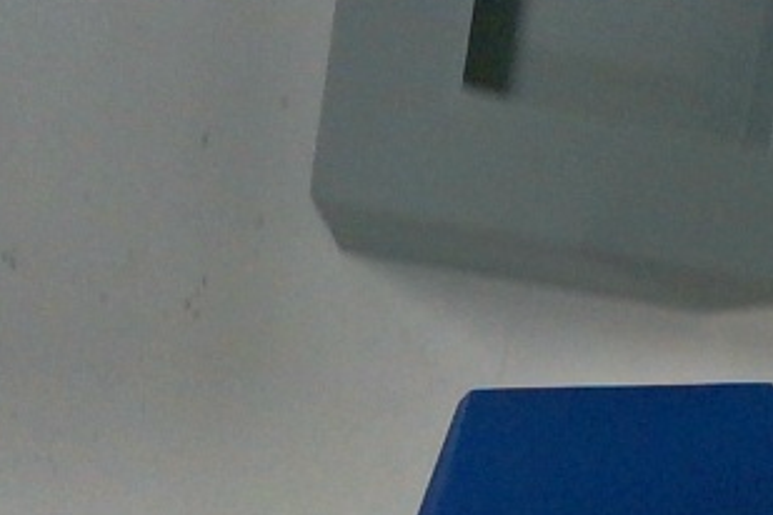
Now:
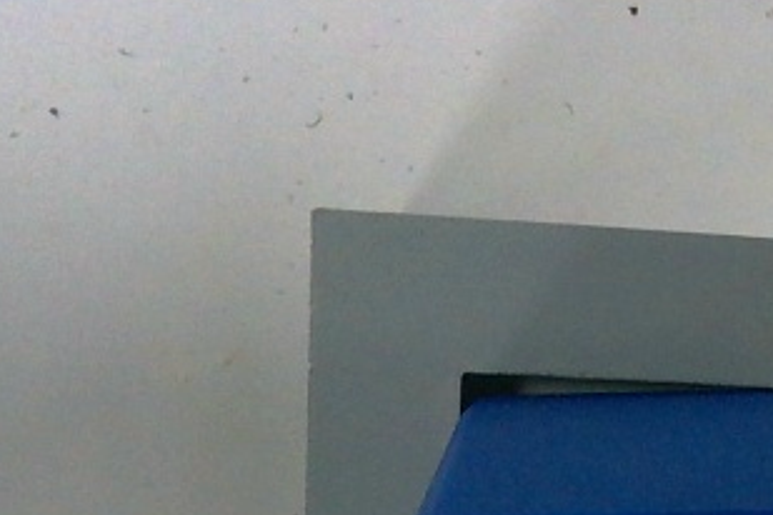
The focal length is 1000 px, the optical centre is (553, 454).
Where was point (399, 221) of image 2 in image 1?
out of view
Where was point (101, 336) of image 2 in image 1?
out of view
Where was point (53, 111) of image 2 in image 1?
out of view
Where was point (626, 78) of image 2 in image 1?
out of view
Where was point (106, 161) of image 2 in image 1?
out of view
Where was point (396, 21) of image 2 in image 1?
out of view
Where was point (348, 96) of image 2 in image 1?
out of view
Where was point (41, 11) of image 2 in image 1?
out of view
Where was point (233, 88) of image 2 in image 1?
out of view
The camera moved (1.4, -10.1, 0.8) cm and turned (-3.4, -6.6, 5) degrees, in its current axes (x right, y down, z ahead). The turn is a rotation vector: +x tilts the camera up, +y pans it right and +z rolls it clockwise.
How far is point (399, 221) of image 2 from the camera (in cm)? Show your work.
In image 1: out of view, so can't triangulate
Estimated depth ≈ 13.1 cm
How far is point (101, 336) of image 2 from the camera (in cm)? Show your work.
In image 1: out of view, so can't triangulate
Estimated depth ≈ 20.5 cm
